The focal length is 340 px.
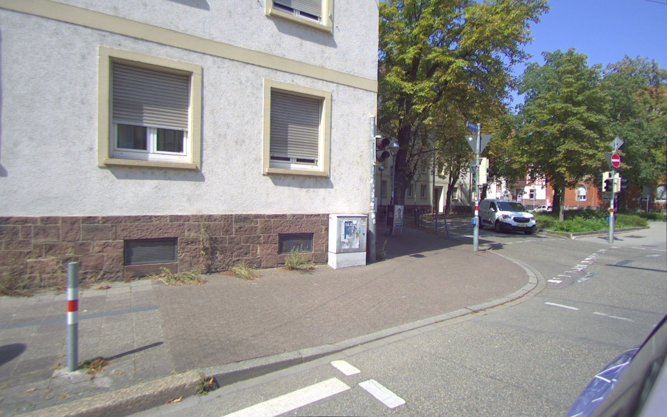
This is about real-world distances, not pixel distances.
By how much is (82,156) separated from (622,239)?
66.2ft

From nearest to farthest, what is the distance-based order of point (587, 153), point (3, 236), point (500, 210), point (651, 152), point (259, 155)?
1. point (3, 236)
2. point (259, 155)
3. point (500, 210)
4. point (587, 153)
5. point (651, 152)

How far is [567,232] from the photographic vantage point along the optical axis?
56.4 ft

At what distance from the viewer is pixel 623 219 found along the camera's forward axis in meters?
21.4

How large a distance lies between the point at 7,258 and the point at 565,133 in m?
28.8

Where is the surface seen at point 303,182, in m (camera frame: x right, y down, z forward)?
(-0.54, -0.45, 7.23)

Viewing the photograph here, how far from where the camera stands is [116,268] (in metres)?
5.49

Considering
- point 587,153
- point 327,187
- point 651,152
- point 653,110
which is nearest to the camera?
point 327,187

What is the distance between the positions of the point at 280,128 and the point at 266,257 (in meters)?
2.52

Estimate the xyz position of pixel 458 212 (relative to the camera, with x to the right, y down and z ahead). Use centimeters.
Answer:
(1436, 86, 3826)

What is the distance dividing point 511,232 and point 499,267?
35.0 ft

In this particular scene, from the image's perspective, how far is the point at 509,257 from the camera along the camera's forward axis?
33.3ft

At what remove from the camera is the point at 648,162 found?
25.8 meters

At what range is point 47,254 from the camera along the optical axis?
16.5ft

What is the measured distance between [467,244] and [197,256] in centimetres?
1005

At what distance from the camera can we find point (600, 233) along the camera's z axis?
58.5 ft

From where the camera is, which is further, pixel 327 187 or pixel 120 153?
pixel 327 187

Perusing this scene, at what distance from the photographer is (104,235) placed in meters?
5.41

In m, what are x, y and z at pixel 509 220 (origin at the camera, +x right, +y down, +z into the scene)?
(9.34, 0.80, 17.89)

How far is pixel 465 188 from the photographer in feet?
155

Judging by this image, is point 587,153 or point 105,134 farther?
point 587,153

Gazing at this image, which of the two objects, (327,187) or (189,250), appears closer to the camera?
(189,250)

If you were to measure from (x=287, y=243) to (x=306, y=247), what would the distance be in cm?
45
